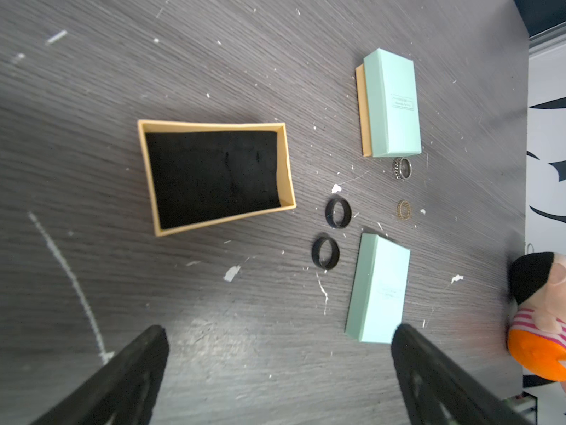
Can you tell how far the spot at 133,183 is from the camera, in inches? 5 inches
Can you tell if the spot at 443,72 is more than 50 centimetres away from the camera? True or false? False
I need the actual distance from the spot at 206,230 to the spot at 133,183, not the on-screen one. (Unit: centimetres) 4 centimetres
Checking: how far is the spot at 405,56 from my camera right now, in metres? 0.26 metres
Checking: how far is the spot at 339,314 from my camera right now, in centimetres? 20 centimetres
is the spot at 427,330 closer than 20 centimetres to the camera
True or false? False
